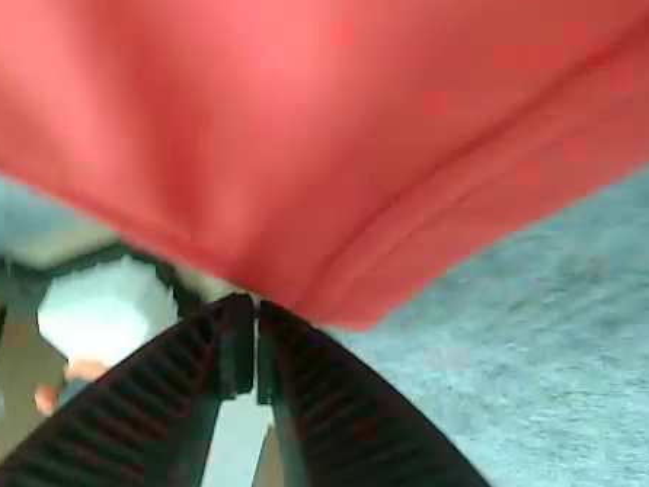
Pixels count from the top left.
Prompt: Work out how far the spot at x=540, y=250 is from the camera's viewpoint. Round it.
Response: The camera is 6 in from the spot at x=540, y=250.

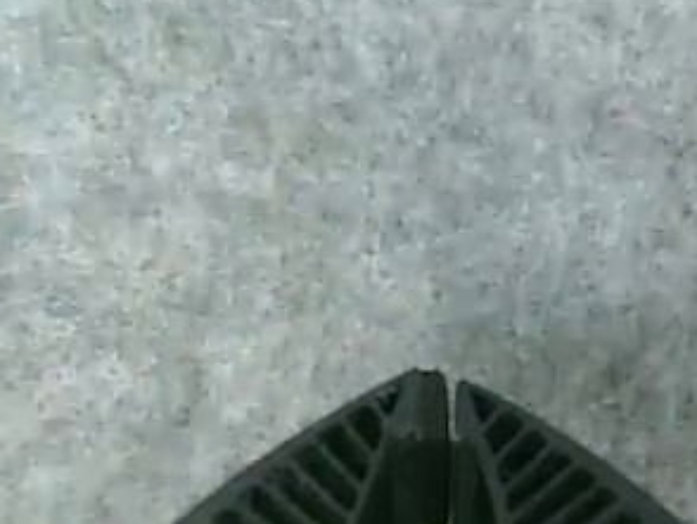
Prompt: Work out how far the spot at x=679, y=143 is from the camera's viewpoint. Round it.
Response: The camera is 5 in from the spot at x=679, y=143.

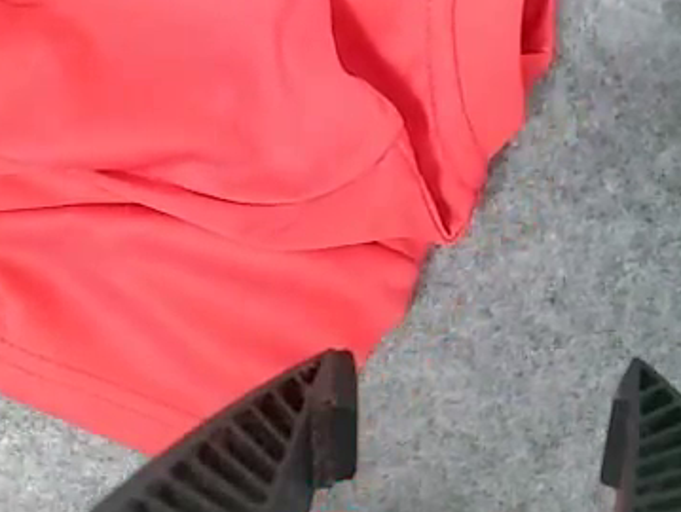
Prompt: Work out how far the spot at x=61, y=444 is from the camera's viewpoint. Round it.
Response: The camera is 10 in from the spot at x=61, y=444.

